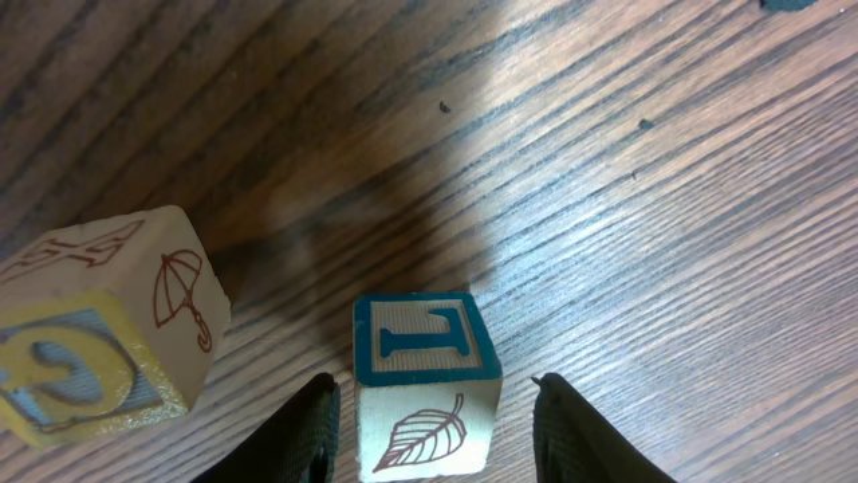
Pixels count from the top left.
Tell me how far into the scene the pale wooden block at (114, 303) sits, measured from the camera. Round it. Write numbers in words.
seven centimetres
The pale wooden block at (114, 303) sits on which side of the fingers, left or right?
left
